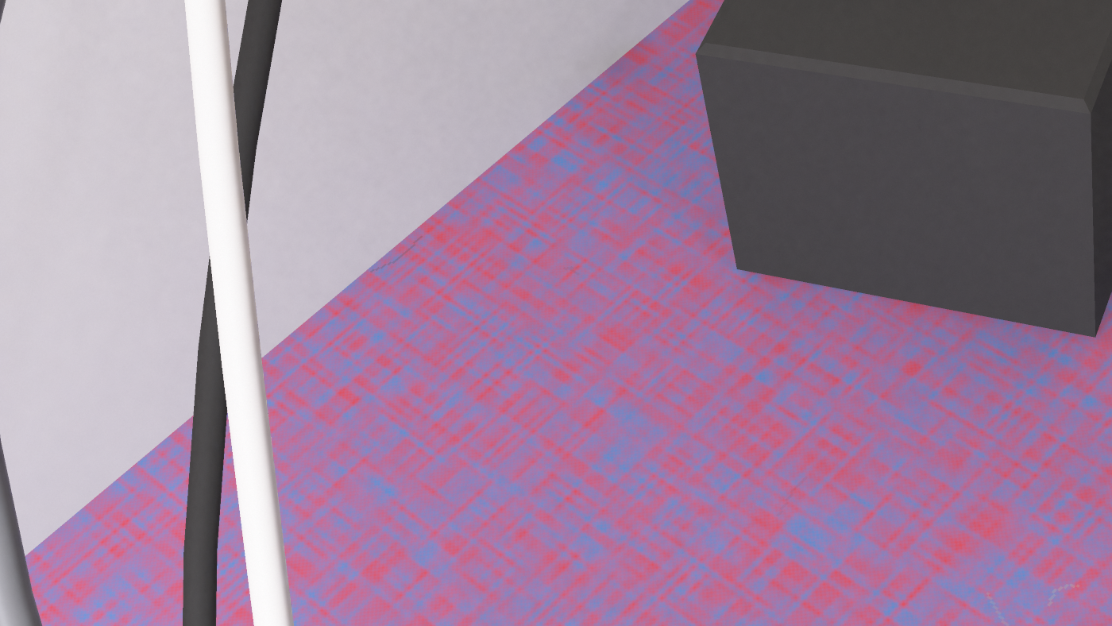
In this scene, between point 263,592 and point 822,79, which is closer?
point 263,592

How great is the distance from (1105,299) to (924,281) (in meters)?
0.042

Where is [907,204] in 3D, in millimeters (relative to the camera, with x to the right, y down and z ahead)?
(81, -25, 528)

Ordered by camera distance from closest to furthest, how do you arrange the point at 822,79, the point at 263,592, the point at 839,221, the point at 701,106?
the point at 263,592 < the point at 822,79 < the point at 839,221 < the point at 701,106

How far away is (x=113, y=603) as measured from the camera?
542 millimetres

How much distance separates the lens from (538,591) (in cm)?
52.1

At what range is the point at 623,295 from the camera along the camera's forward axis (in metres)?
0.576

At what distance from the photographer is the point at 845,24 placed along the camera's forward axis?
0.513m

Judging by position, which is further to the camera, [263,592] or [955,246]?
[955,246]

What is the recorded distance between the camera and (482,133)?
608 millimetres

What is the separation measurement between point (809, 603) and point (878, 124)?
0.353 feet

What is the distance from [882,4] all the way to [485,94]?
0.416 feet

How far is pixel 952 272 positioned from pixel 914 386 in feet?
0.093

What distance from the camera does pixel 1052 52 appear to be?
495 mm

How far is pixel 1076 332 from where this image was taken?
53.8 centimetres

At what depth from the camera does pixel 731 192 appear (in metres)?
0.550

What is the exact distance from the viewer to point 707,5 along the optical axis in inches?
25.31

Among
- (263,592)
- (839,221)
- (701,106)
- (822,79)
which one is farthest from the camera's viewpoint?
(701,106)

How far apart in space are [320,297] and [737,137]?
0.405 ft

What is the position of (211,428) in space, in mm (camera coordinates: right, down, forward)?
(-52, 17, 342)

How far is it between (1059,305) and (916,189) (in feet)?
0.148

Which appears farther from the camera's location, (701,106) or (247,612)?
(701,106)

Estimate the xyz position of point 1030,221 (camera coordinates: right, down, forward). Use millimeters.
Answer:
(107, -21, 516)
